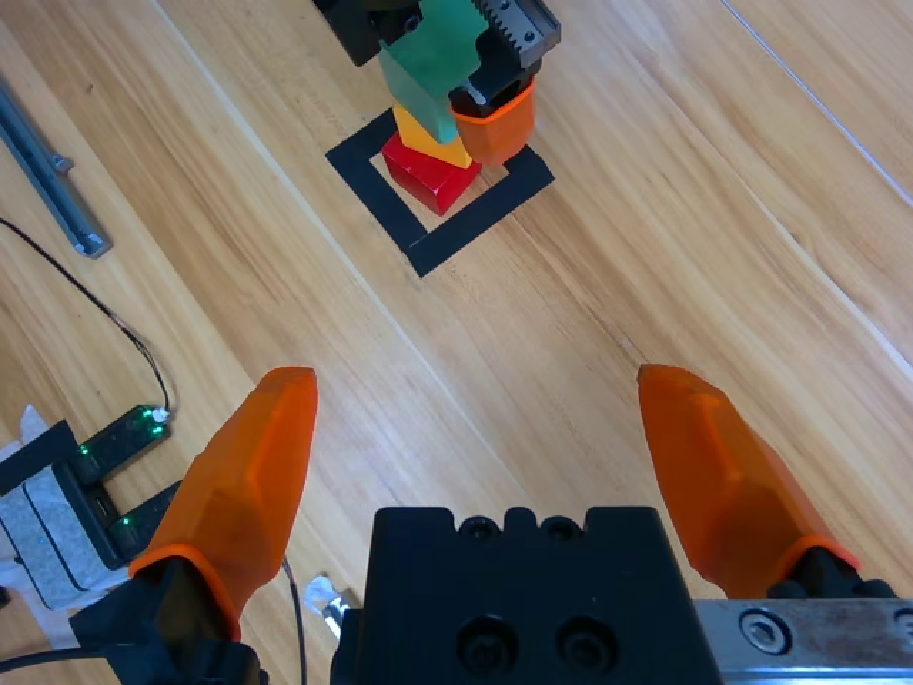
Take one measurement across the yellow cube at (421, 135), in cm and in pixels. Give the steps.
True size ≈ 4.4 cm
Edges: (395, 120), (470, 163)
Size in the image = √((470 − 395)² + (163 − 120)²) = 86 px
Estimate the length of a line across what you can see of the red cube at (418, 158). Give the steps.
True size ≈ 5.0 cm
Edges: (391, 137), (462, 192)
Size in the image = √((462 − 391)² + (192 − 137)²) = 90 px
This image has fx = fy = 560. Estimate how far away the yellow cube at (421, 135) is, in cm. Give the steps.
Distance from the camera = focal length × true size / size in the image = 560 × 4.4 / 86 = 28.7 cm
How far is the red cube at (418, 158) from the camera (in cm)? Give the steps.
Distance from the camera = focal length × true size / size in the image = 560 × 5.0 / 90 = 31.1 cm
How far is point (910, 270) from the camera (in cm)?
32.2
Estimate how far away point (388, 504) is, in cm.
32.6
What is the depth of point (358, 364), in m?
0.336
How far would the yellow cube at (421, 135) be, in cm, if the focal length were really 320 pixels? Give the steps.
Distance from the camera = focal length × true size / size in the image = 320 × 4.4 / 86 = 16.4 cm
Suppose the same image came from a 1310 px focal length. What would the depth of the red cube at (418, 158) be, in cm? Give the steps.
Distance from the camera = focal length × true size / size in the image = 1310 × 5.0 / 90 = 72.8 cm
